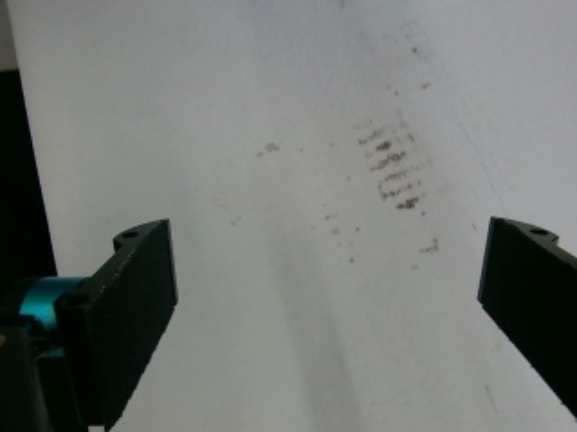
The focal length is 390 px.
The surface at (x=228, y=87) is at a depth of 29.1 cm.
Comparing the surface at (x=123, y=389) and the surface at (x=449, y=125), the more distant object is the surface at (x=449, y=125).
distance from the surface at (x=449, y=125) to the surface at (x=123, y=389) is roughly 27.6 cm
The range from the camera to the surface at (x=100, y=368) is 6.7 cm.
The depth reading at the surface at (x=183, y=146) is 27.8 cm.
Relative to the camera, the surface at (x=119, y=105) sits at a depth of 28.6 cm.
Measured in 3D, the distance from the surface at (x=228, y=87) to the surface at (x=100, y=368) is 25.5 cm.
